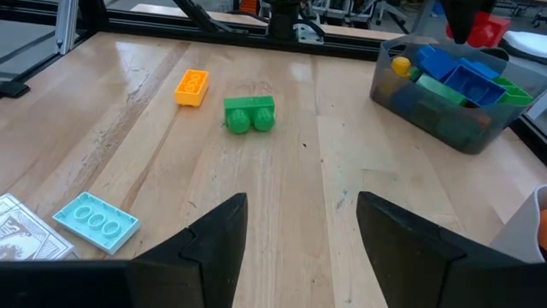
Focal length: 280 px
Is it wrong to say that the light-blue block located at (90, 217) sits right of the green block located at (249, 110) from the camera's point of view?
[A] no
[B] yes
B
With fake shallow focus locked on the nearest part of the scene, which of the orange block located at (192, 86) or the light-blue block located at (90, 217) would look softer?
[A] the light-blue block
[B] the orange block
B
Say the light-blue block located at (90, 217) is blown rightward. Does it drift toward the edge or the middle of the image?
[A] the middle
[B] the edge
A
